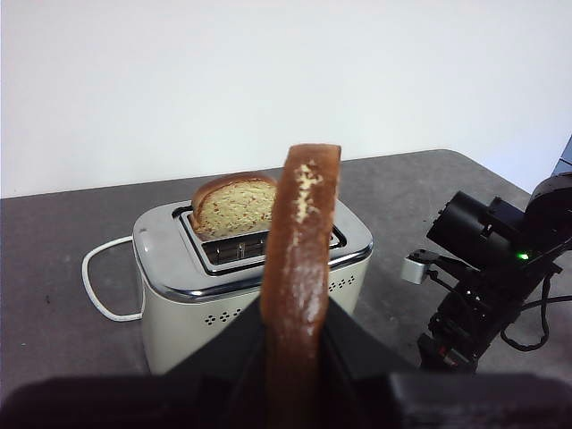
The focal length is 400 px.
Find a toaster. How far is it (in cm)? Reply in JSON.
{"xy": [199, 283], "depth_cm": 36.6}
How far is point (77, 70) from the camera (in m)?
0.683
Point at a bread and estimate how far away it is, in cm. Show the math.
Position in the image: (231, 205)
Edges: (228, 175), (238, 233)
Apparent span = sqrt((238 - 228)^2 + (233 - 175)^2) = 59 px
Actual span ≈ 6.5 cm
Distance from the camera = focal length * actual span / apparent span = 400 * 6.5 / 59 = 44.1 cm
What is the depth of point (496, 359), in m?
0.569
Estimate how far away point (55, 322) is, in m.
0.531
